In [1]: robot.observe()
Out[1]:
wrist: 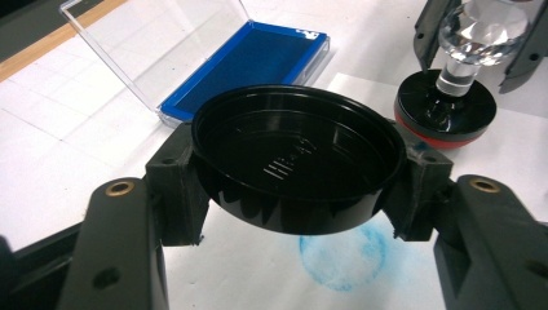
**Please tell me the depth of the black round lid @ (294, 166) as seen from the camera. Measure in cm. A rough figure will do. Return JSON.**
{"answer_cm": 8}

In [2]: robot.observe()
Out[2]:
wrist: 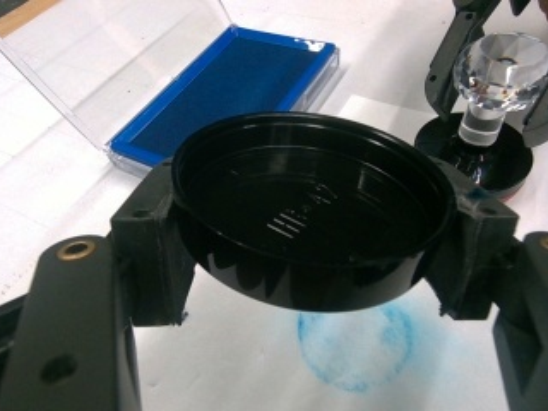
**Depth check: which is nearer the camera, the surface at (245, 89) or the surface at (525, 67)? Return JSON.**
{"answer": "surface at (525, 67)"}

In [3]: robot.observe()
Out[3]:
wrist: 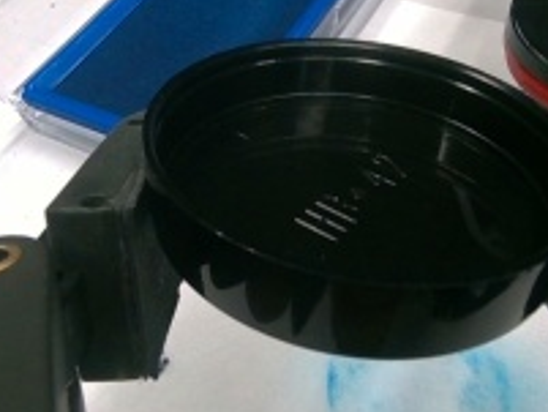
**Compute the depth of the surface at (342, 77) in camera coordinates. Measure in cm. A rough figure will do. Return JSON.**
{"answer_cm": 9}

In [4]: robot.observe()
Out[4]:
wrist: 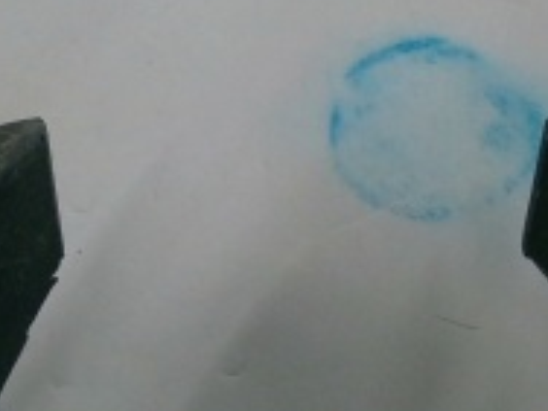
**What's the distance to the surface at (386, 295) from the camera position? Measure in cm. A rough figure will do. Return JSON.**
{"answer_cm": 12}

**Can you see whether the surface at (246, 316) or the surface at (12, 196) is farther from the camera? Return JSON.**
{"answer": "surface at (246, 316)"}

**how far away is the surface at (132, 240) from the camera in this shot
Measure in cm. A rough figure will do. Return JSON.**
{"answer_cm": 14}

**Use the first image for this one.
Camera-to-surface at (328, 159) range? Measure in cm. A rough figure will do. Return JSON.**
{"answer_cm": 8}

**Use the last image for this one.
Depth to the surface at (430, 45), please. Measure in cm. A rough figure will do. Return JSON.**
{"answer_cm": 15}

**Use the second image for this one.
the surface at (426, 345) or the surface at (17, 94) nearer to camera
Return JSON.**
{"answer": "surface at (426, 345)"}

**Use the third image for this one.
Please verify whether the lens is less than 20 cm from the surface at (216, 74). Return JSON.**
{"answer": true}

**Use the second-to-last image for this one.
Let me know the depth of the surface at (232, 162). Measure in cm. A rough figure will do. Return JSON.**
{"answer_cm": 8}

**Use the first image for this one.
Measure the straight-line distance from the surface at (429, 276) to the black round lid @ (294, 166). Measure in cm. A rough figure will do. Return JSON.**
{"answer_cm": 11}

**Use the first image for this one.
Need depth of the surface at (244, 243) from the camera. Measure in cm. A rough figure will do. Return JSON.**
{"answer_cm": 16}

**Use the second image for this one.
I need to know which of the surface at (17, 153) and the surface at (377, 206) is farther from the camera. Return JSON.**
{"answer": "surface at (17, 153)"}

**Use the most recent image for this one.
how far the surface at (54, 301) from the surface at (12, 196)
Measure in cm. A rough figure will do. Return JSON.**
{"answer_cm": 6}

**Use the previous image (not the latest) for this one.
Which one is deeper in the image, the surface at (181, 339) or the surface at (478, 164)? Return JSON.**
{"answer": "surface at (181, 339)"}

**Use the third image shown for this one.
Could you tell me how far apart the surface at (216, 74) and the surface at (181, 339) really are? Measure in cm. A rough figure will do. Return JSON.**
{"answer_cm": 10}

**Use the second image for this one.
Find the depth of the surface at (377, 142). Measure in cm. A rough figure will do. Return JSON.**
{"answer_cm": 8}

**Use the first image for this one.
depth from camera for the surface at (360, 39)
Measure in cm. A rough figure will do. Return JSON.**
{"answer_cm": 26}

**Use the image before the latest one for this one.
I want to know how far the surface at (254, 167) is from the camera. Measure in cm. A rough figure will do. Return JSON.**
{"answer_cm": 8}

